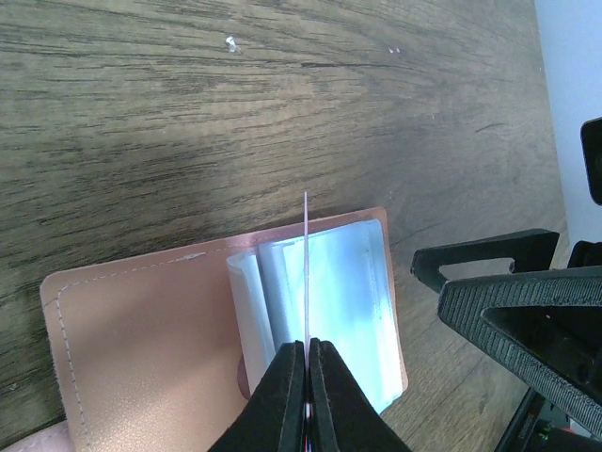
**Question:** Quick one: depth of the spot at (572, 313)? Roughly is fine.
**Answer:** That's 17 centimeters.

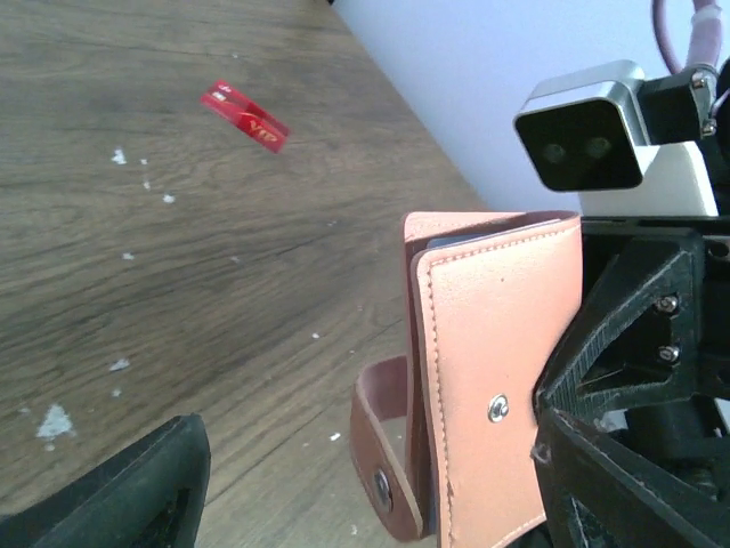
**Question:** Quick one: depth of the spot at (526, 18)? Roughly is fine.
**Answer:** That's 64 centimeters.

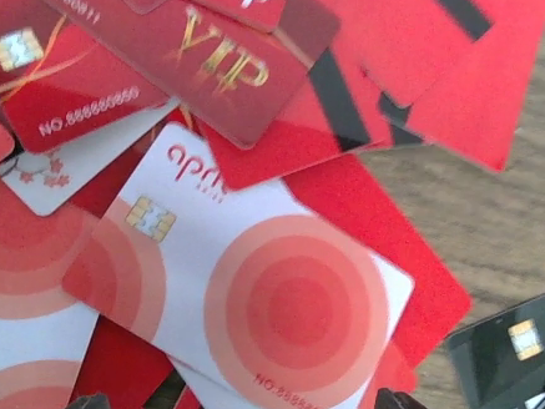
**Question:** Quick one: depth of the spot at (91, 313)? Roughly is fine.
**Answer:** That's 12 centimeters.

